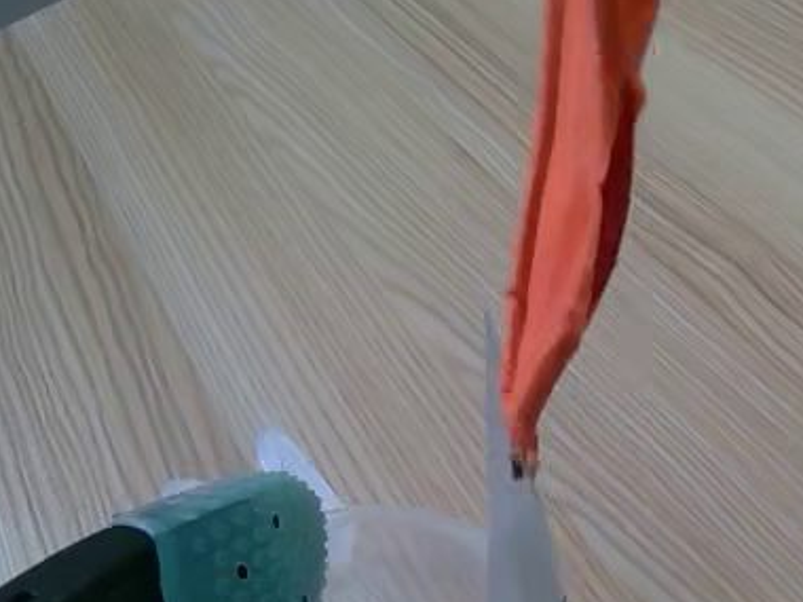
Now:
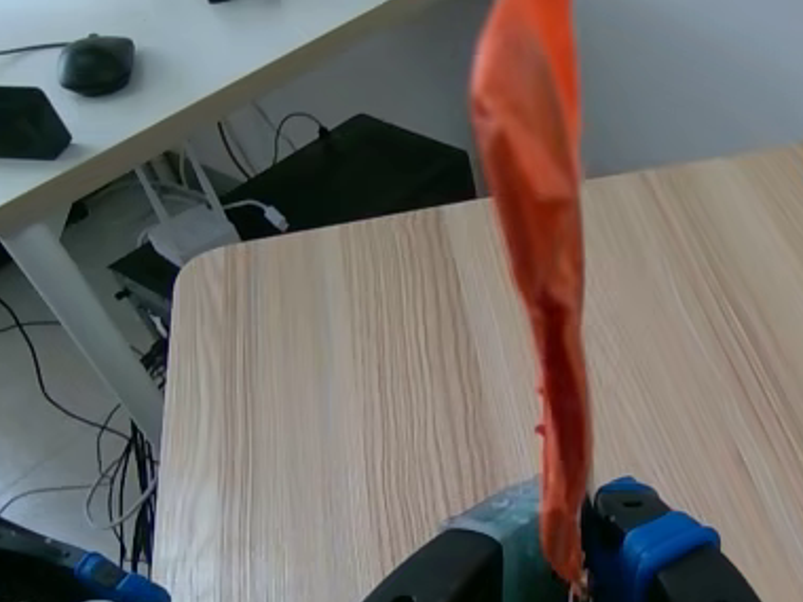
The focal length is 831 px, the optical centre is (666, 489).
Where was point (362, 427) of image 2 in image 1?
out of view
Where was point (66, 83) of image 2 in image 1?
out of view
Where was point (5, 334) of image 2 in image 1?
out of view
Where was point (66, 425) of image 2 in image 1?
out of view
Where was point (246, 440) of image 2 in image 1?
out of view
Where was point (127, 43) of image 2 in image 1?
out of view
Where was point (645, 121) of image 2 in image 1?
out of view
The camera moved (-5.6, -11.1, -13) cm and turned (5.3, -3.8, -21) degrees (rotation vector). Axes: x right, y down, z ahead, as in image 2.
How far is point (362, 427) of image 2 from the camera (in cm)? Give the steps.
In image 1: out of view, so can't triangulate
Depth ≈ 52.0 cm
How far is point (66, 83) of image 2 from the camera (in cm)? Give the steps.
In image 1: out of view, so can't triangulate
Depth ≈ 84.0 cm
